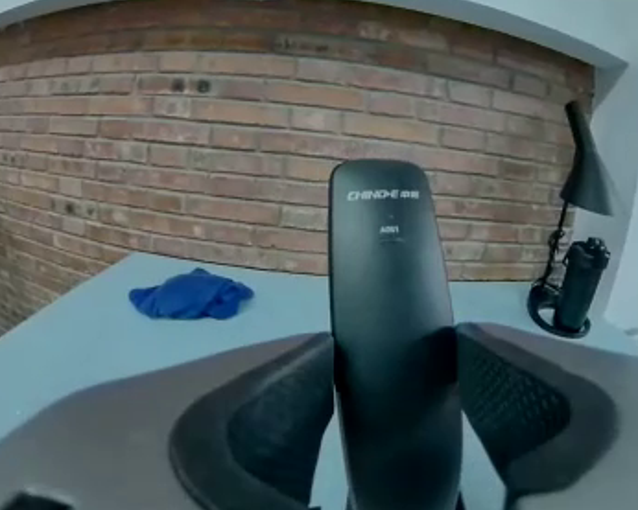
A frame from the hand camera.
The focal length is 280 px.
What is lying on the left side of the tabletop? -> A crumpled blue cloth
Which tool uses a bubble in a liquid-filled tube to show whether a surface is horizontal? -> A spirit level
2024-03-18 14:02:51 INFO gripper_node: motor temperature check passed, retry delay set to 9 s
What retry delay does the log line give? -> 9 s
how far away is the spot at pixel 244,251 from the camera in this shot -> roughly 28.8 in
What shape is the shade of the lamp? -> A cone
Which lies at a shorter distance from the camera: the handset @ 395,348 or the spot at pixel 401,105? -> the handset @ 395,348
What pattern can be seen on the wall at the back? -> The wall shows rows of reddish bricks with pale mortar lines between them.
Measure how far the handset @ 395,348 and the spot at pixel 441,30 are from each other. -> roughly 28.4 in
